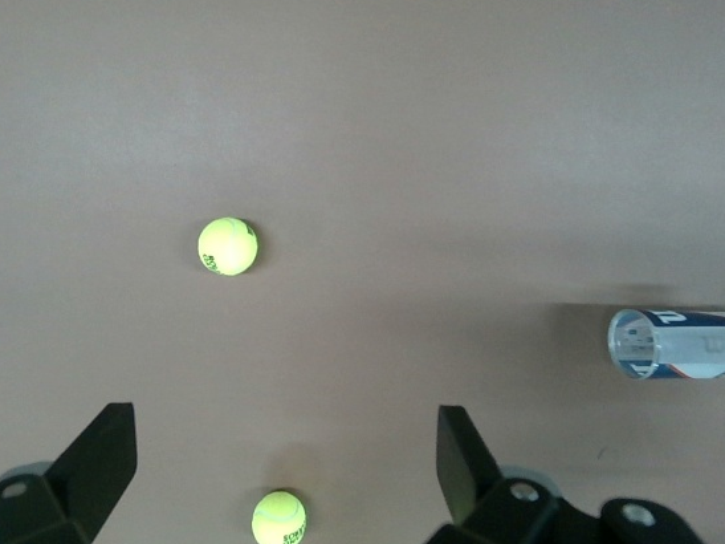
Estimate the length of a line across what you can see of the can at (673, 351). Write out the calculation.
Physical size ≈ 7.5 cm
Endpoints: (673, 311), (673, 377)
Size in pixels = 377 - 311 = 66 px
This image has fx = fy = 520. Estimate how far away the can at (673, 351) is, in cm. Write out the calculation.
Depth = focal length × physical size / size in pixels = 520 × 7.5 / 66 = 59.1 cm
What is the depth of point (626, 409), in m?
0.654
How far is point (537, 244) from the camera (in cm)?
62.9
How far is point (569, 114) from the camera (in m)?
0.608
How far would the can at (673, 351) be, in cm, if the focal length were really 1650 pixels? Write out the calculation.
Depth = focal length × physical size / size in pixels = 1650 × 7.5 / 66 = 187.5 cm
